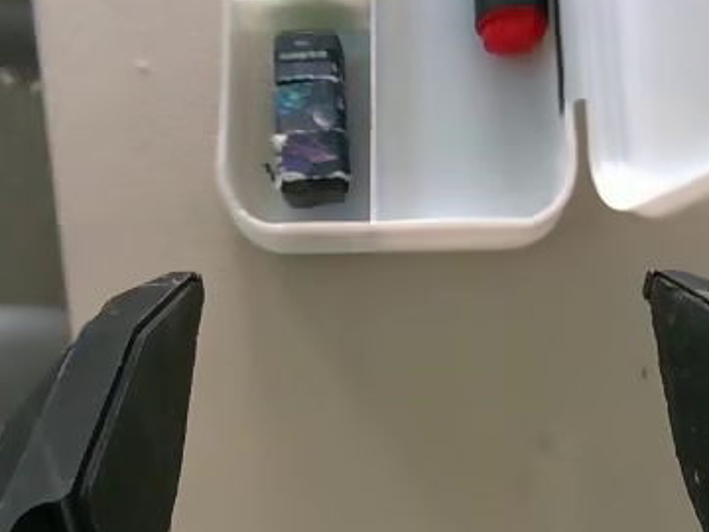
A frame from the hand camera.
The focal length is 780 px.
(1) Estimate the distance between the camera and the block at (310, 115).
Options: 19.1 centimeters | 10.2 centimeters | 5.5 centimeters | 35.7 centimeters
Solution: 19.1 centimeters
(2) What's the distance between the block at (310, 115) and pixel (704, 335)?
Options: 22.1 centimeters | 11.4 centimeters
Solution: 11.4 centimeters
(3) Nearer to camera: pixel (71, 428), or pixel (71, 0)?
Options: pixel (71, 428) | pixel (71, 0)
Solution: pixel (71, 428)
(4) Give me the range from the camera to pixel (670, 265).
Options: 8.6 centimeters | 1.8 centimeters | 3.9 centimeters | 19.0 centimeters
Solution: 19.0 centimeters
